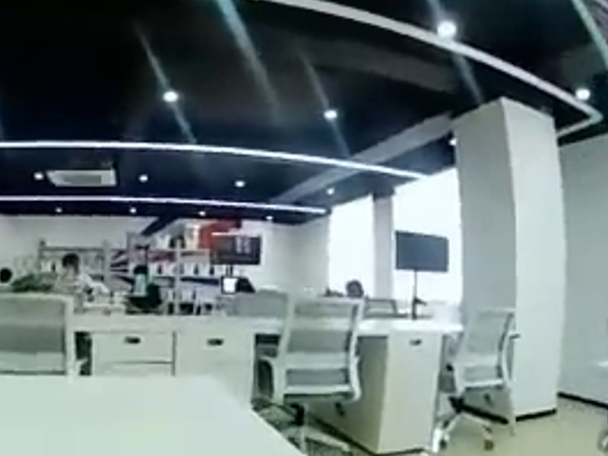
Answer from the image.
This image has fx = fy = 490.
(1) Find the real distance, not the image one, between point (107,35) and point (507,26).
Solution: That's roughly 3.10 m.
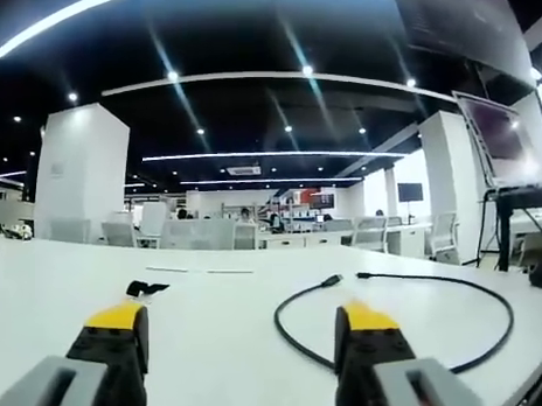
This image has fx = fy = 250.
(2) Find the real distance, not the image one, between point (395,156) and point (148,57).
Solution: That's roughly 5.82 m.
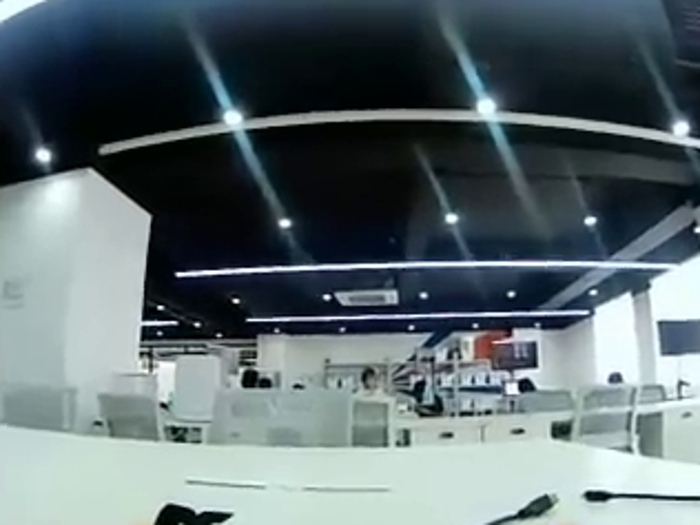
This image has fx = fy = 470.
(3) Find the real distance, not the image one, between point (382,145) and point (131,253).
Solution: That's roughly 2.29 m.
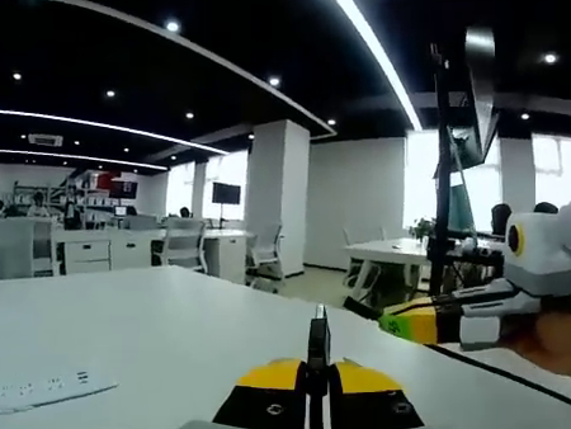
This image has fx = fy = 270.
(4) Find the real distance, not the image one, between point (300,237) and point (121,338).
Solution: That's roughly 4.26 m.
